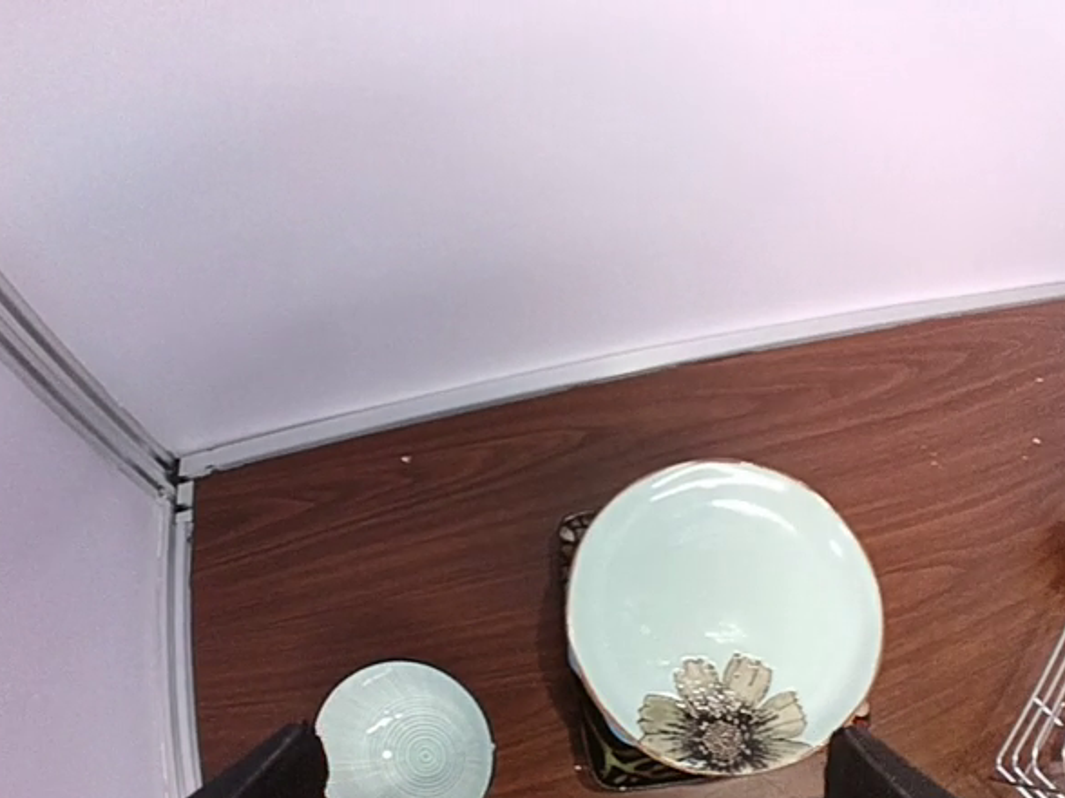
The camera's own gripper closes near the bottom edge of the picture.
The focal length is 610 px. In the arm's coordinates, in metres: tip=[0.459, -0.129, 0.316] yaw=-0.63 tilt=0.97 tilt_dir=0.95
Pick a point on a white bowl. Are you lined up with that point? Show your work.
White bowl: pixel (727, 607)
Spot straight below the gripper: (583, 779)
Error right in the picture ≈ 0.089 m
Error up in the picture ≈ 0.101 m
Picture right, in the arm's axes = (cos(yaw), sin(yaw)) = (cos(-0.63), sin(-0.63)) = (0.808, -0.589)
Picture up, in the arm's axes = (-sin(yaw), cos(yaw)) = (0.589, 0.808)
Move = error right * picture right + error up * picture up = 0.089 * (0.808, -0.589) + 0.101 * (0.589, 0.808) = (0.131, 0.029) m
Goal = tip + move = (0.459, -0.129) + (0.131, 0.029) = (0.590, -0.100) m
Distance to move = sqrt(0.131^2 + 0.029^2) = 0.134 m
Lined up (within 0.02 m)? 0.134 >= 0.02, so no
